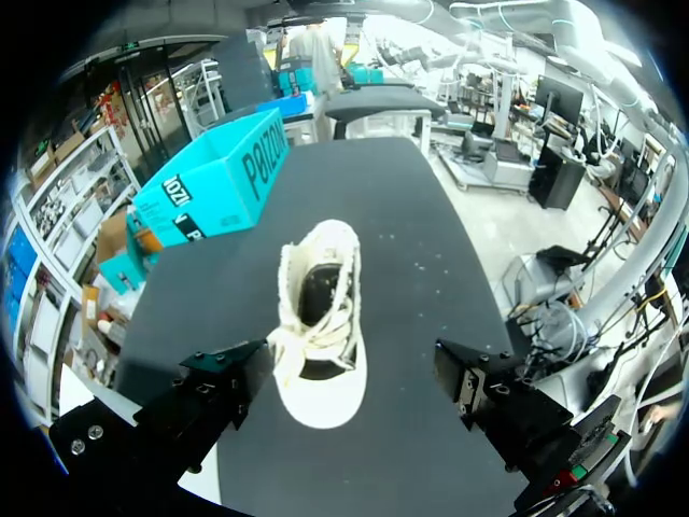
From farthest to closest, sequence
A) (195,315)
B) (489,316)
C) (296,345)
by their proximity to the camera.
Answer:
(195,315) > (489,316) > (296,345)

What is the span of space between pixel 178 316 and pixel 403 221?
430 millimetres

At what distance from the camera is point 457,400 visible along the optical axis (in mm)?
73

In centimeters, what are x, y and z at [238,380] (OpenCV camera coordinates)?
(-4.1, 4.2, 6.8)

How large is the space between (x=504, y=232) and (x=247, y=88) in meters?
2.178

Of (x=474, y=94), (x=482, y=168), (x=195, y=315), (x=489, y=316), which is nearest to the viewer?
(x=489, y=316)

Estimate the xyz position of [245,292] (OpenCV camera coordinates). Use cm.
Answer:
(-16.0, 4.2, 32.1)

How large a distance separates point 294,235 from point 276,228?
4.6 cm

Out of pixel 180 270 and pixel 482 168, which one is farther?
pixel 482 168

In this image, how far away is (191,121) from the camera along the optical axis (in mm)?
1628

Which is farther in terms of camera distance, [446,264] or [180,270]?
[180,270]

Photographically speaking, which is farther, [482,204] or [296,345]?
[482,204]

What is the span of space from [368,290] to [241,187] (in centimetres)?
28.8

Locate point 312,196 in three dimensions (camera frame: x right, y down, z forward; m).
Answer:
(-0.080, -0.145, 0.463)

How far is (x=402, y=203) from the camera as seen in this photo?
16.81 inches

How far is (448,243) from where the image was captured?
0.352 m

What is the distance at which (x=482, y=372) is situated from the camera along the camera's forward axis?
0.061 meters

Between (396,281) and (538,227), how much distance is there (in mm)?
1891

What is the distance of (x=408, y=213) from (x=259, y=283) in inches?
11.22

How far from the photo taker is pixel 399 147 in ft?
2.019

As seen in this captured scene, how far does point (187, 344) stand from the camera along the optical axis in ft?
0.873

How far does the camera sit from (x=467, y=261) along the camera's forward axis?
1.072 ft

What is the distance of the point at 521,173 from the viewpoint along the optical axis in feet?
4.893
